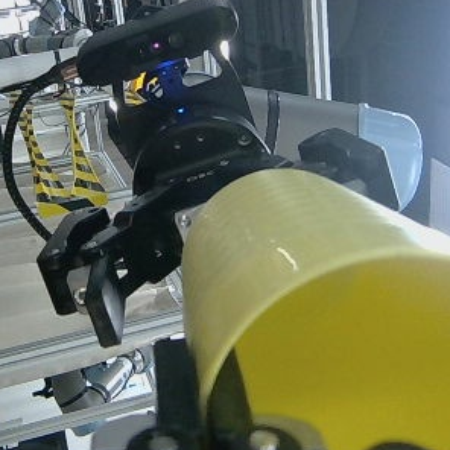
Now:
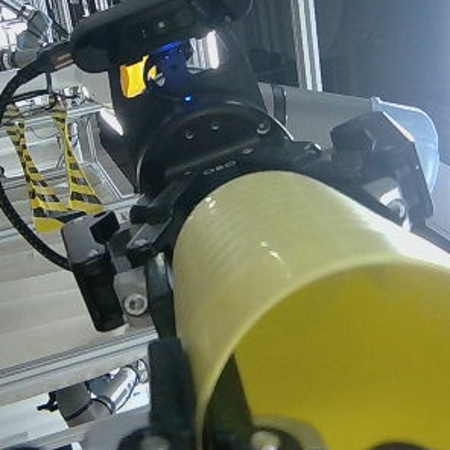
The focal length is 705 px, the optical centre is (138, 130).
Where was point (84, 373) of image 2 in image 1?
[80, 359]
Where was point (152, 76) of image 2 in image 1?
moved
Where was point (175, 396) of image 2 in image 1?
on the gripper
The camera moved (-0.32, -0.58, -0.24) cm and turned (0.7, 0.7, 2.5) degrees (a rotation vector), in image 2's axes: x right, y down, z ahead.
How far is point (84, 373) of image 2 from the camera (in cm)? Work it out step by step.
In image 1: (80, 359)
Lens distortion: small
Corrected for the turn = (80, 359) rotated by (-0.7, -0.7, -2.5) degrees = (81, 371)
Shift in x = 81 - 84 = -3 px, too small to triangulate
Depth: about 129.1 cm
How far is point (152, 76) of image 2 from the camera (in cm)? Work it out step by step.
In image 1: it moved, so can't triangulate
Depth: about 32.3 cm
